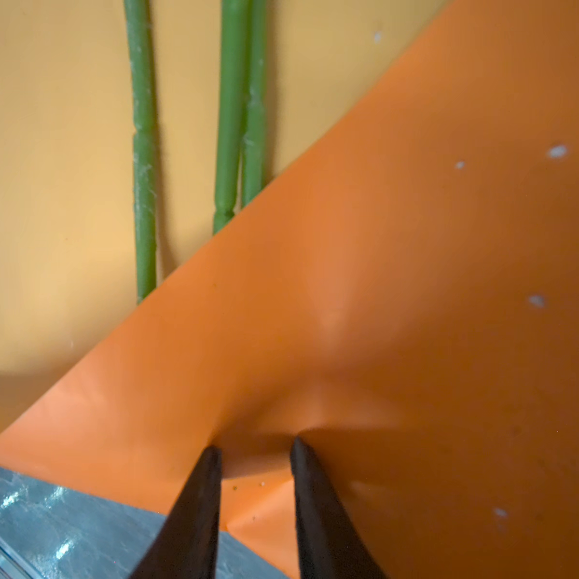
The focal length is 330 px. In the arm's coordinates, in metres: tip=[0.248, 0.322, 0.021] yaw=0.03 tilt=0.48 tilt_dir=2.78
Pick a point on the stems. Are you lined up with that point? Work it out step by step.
Stems: at (144, 175)
Where the gripper would land: (251, 464)
Offset right in the picture ≈ -0.034 m
Offset up in the picture ≈ 0.075 m
Picture right, in the arm's axes = (cos(yaw), sin(yaw)) = (cos(0.03), sin(0.03)) = (1.000, 0.030)
Picture up, in the arm's axes = (-sin(yaw), cos(yaw)) = (-0.030, 1.000)
Move = offset right · picture right + offset up · picture up = -0.034 · (1.000, 0.030) + 0.075 · (-0.030, 1.000) = (-0.036, 0.074) m
New position = tip + move = (0.248, 0.322) + (-0.036, 0.074) = (0.212, 0.396) m
Length of the move = √((-0.036)² + 0.074²) = 0.082 m
Lined up (within 0.02 m)? 0.082 ≥ 0.02, so no
